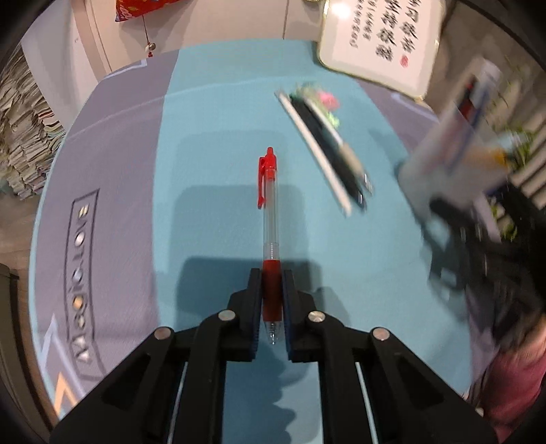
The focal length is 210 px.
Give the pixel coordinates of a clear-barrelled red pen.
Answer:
(270, 219)

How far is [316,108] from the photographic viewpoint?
17.7 cm

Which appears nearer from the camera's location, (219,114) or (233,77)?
(219,114)

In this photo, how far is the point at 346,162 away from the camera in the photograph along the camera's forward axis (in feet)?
0.538

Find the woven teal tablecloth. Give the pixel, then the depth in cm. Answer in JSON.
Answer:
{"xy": [212, 120], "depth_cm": 17.6}

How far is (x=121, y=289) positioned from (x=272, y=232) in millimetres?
115

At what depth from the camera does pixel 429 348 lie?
111 mm

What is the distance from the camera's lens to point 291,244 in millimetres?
138

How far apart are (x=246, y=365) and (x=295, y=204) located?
0.374 feet

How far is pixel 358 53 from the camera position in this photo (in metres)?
0.211

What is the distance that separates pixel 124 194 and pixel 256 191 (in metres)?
0.112

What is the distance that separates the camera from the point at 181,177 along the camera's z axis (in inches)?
5.91

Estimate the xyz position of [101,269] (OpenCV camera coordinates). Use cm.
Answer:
(-13.1, 3.5, 11.5)

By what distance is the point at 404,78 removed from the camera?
0.724 ft

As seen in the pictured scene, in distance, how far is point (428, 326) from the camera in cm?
11.9

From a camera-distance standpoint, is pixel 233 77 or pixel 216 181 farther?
pixel 233 77

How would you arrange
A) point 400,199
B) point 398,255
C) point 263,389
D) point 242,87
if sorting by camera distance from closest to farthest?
1. point 263,389
2. point 398,255
3. point 400,199
4. point 242,87

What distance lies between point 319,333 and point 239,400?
0.083 m

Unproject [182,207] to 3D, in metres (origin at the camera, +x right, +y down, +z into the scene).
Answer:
(-0.066, -0.011, 0.141)
